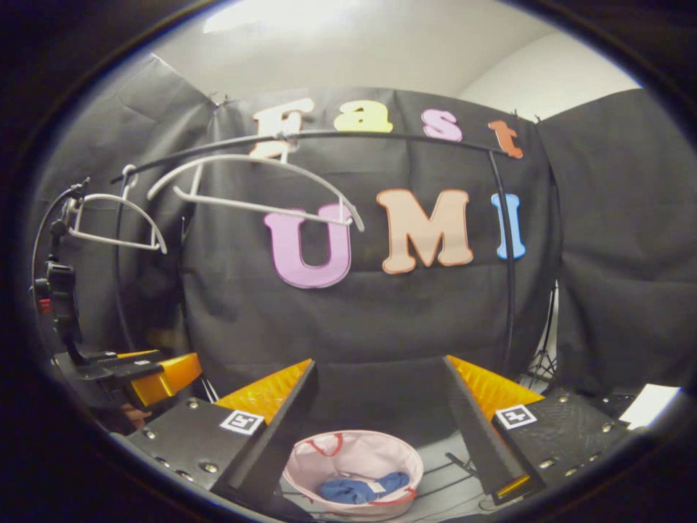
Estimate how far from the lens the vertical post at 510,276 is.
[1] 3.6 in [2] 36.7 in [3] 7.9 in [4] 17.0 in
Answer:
[4]
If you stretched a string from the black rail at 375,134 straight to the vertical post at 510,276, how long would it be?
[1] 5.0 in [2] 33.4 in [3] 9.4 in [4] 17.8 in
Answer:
[4]
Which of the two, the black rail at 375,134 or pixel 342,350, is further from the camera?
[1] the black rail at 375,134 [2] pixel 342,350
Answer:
[2]
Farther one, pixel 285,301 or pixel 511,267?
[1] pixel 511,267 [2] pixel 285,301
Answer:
[2]
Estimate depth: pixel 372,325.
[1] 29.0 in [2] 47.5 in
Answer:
[1]
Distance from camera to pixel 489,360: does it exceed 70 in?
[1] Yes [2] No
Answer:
[2]
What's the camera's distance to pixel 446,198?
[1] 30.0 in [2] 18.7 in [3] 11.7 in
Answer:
[1]
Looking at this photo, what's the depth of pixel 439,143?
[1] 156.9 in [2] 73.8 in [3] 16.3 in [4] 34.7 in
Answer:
[3]
